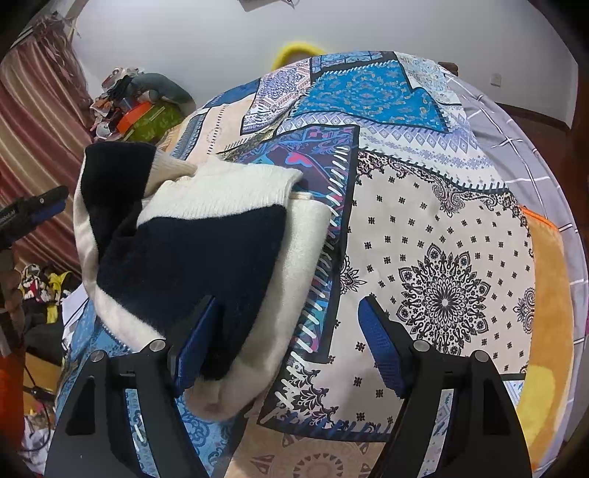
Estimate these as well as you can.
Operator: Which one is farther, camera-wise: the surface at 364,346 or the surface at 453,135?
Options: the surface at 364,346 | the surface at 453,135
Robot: the surface at 453,135
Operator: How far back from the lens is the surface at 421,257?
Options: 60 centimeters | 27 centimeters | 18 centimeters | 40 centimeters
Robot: 18 centimeters
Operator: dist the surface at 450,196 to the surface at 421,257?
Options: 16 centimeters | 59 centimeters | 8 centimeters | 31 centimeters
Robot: 8 centimeters
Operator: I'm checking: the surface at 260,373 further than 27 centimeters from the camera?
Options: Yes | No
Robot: No
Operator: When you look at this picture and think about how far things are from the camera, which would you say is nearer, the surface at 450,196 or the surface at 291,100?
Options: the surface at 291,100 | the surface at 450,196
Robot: the surface at 450,196
